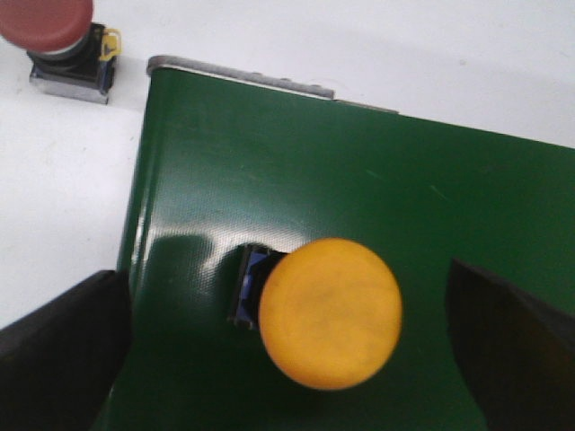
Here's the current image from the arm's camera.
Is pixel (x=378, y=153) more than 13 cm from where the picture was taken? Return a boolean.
True
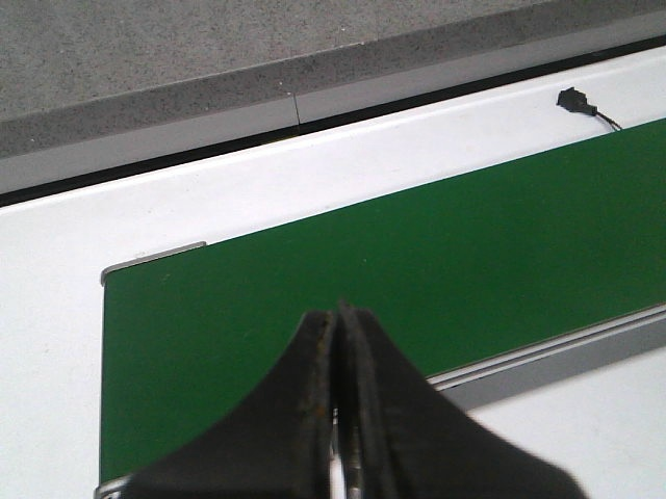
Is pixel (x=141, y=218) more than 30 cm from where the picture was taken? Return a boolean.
True
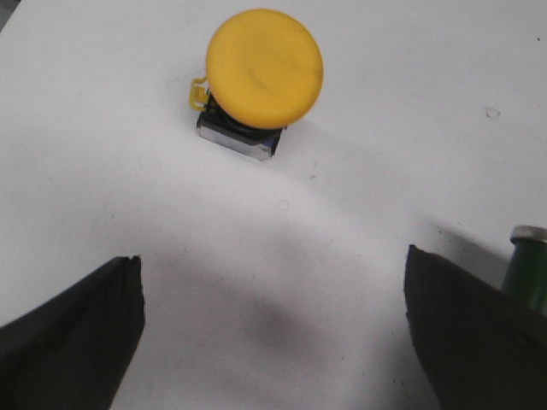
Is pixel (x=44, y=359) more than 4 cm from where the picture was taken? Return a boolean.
True
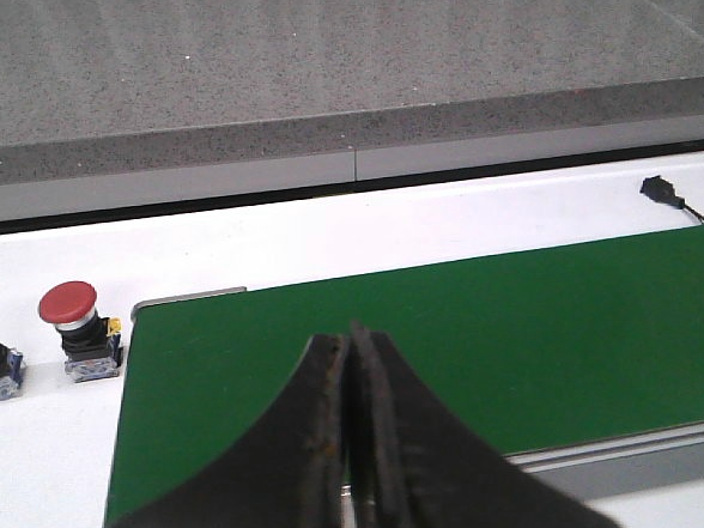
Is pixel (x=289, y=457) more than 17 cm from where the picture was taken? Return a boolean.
False
